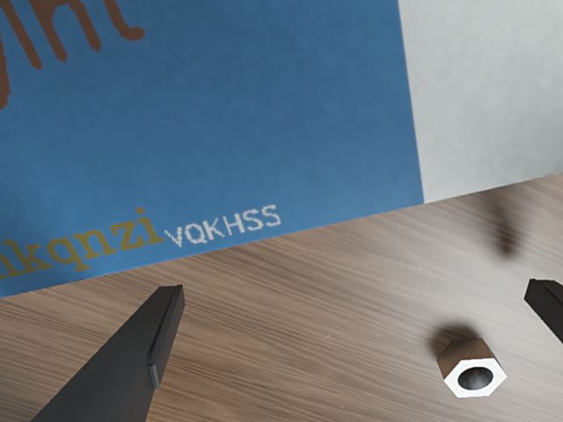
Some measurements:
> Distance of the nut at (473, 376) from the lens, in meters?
0.130 meters
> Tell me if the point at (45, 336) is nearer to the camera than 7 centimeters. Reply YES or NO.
NO
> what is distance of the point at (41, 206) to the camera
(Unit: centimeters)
7.2 centimeters
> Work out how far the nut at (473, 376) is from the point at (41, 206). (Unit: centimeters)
13.1 centimeters
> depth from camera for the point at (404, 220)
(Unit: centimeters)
10.9 centimeters
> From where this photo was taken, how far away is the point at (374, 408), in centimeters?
14.3 centimeters
